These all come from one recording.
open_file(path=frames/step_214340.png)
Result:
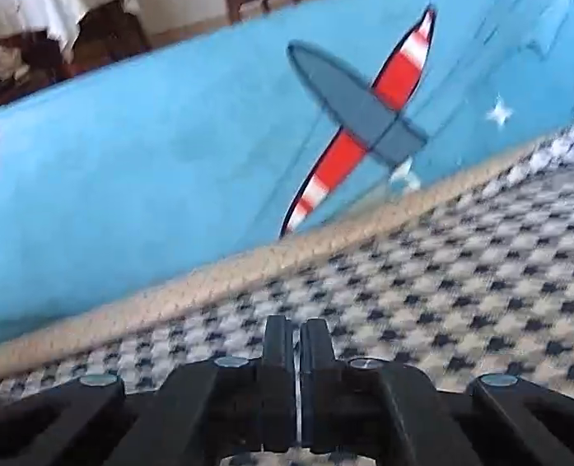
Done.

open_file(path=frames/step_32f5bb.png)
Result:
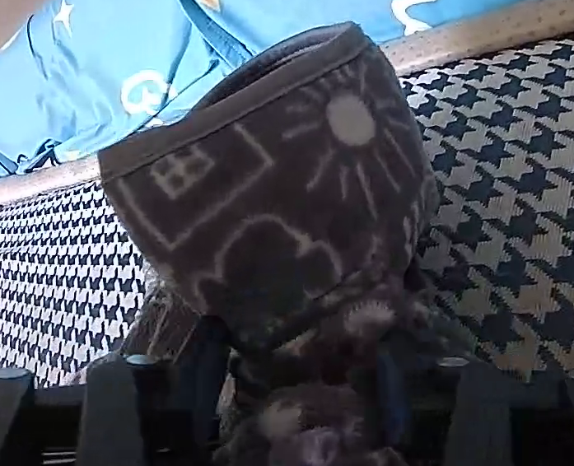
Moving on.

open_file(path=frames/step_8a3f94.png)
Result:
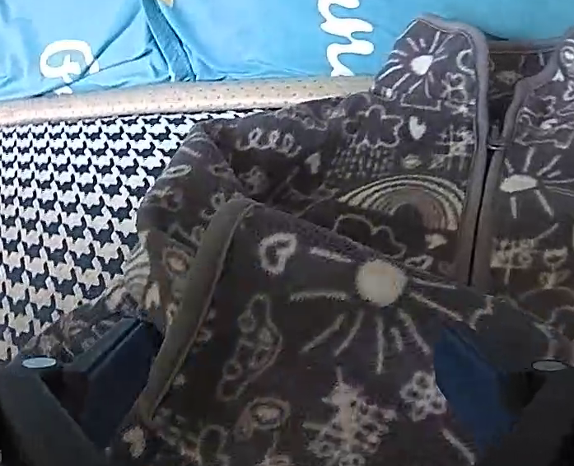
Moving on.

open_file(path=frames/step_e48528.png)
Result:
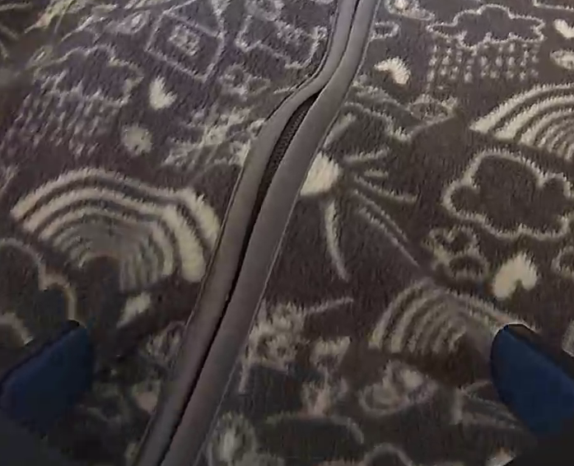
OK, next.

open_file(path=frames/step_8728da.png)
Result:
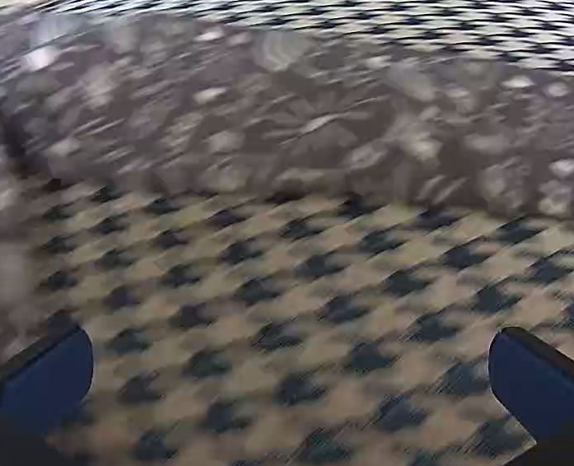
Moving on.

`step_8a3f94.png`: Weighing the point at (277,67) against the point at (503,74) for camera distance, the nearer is the point at (503,74).
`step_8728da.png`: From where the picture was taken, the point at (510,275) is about 8 inches away.
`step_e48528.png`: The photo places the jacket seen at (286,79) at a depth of 8 inches.
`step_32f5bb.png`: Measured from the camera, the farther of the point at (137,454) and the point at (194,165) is the point at (194,165).
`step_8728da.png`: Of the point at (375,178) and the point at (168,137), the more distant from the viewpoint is the point at (168,137).
